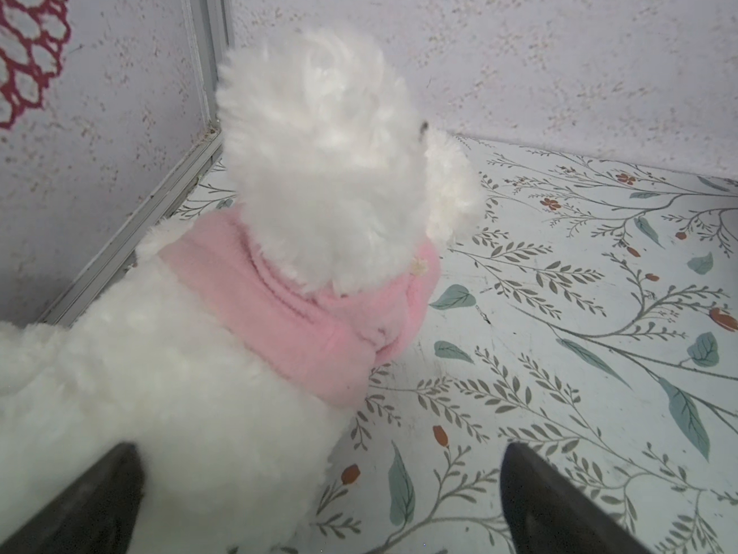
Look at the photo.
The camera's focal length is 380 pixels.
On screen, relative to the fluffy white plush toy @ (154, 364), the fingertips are lower.
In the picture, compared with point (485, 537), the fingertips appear higher.
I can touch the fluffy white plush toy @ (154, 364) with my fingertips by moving 4.4 cm to the left, 1.9 cm up and 1.2 cm forward.
